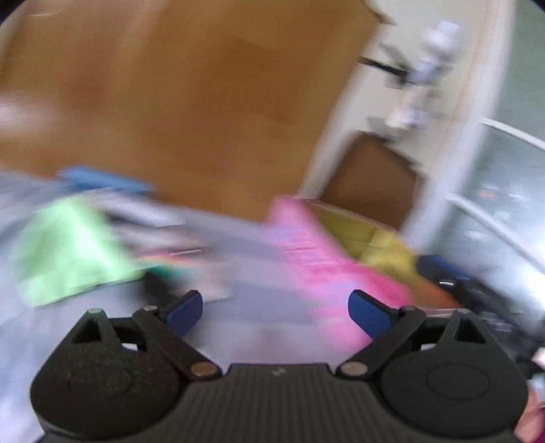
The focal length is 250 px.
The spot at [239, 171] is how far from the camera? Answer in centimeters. The camera is 45.6 centimeters from the spot at [239, 171].
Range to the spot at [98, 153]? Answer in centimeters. 32.8 centimeters, roughly.
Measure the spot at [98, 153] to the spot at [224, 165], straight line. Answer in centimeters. Around 23.2 centimeters.
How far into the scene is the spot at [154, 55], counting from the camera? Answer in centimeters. The spot at [154, 55] sits about 28.9 centimeters away.
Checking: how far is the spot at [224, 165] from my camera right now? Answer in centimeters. 43.8 centimeters.
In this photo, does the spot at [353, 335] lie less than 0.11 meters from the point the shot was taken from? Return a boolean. false
